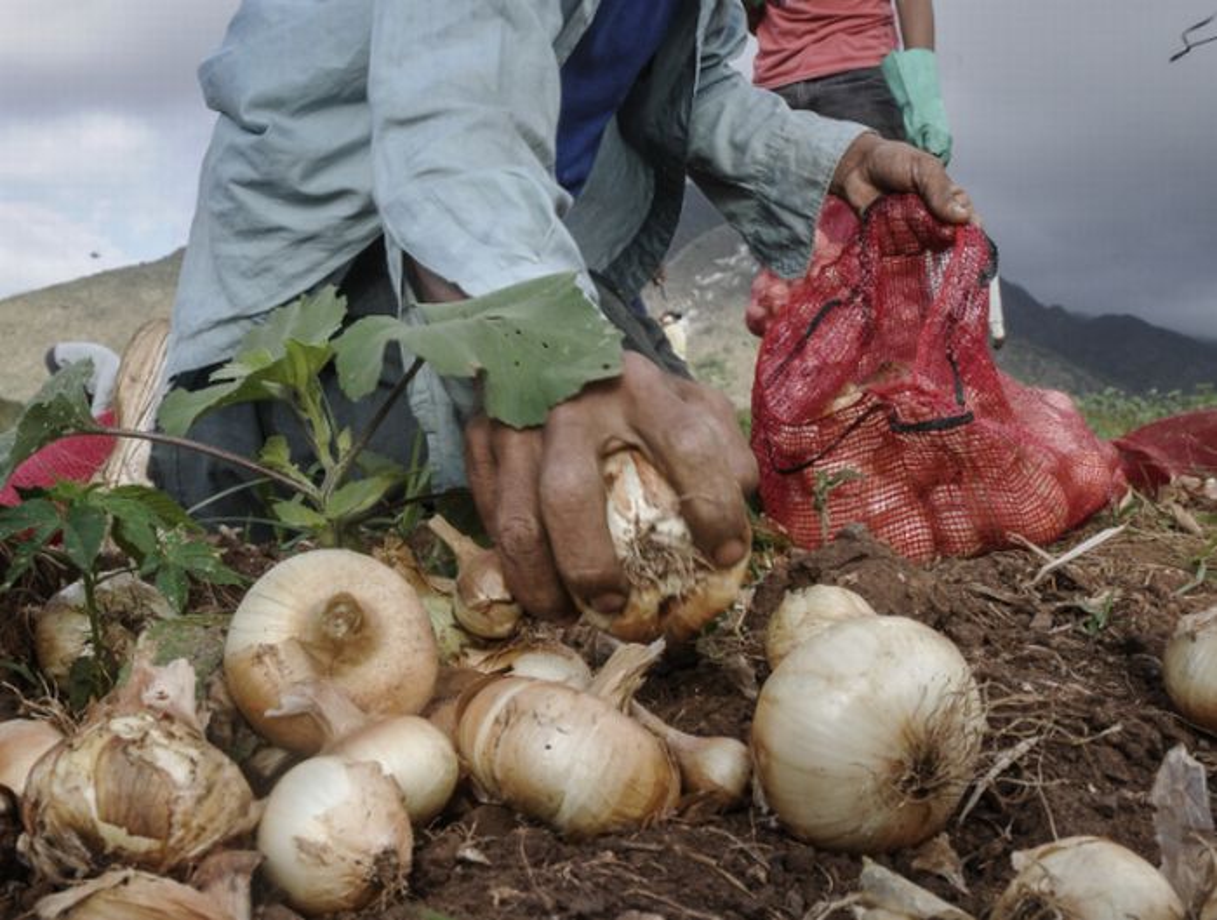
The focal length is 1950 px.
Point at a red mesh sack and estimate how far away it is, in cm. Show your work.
Location: (910, 400)
Endpoints: (771, 275), (1035, 540)
Size in pixels = sqrt((1035 - 771)**2 + (540 - 275)**2) = 374 px
Real size ~ 27.3 cm
Distance = focal length * real size / size in pixels = 1950 * 27.3 / 374 = 142.3 cm
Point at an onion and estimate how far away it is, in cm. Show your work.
Location: (134, 785)
Endpoints: (26, 851), (209, 743)
Size in pixels = sqrt((209 - 26)**2 + (851 - 743)**2) = 212 px
Real size ~ 7.6 cm
Distance = focal length * real size / size in pixels = 1950 * 7.6 / 212 = 69.9 cm
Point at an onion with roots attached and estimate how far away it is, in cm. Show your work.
Location: (868, 734)
Endpoints: (802, 837), (934, 632)
Size in pixels = sqrt((934 - 802)**2 + (837 - 632)**2) = 244 px
Real size ~ 9.1 cm
Distance = focal length * real size / size in pixels = 1950 * 9.1 / 244 = 72.7 cm
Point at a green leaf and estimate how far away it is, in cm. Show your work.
Location: (498, 346)
Endpoints: (338, 350), (619, 343)
Size in pixels = sqrt((619 - 338)**2 + (350 - 343)**2) = 281 px
Real size ~ 12.0 cm
Distance = focal length * real size / size in pixels = 1950 * 12.0 / 281 = 83.3 cm
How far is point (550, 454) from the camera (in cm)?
79.9
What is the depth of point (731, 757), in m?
0.776
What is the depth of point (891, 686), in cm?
72.6
